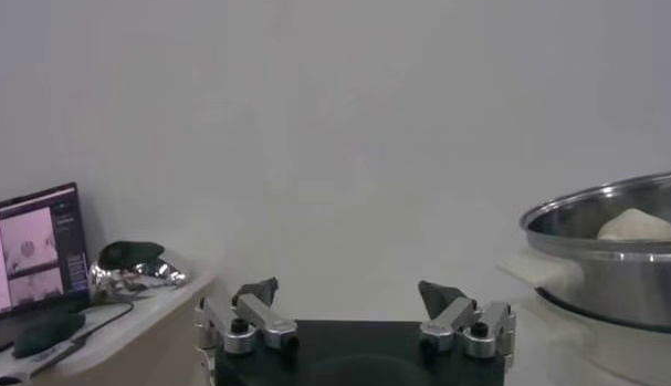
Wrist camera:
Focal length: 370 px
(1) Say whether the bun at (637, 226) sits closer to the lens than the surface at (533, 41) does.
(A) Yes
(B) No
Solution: (A)
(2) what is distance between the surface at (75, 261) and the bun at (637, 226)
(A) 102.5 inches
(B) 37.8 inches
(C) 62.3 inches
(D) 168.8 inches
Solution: (B)
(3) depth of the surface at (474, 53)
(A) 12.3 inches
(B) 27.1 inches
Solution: (B)
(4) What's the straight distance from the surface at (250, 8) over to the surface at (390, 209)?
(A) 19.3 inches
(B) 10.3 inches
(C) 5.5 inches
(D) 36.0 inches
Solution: (A)
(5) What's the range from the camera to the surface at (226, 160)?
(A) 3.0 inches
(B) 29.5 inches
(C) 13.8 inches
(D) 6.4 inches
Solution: (B)
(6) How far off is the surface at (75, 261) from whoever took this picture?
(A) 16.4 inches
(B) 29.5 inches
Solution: (B)
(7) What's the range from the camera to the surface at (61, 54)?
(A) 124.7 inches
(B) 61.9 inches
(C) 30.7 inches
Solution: (C)
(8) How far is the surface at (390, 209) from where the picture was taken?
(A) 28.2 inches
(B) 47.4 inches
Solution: (A)
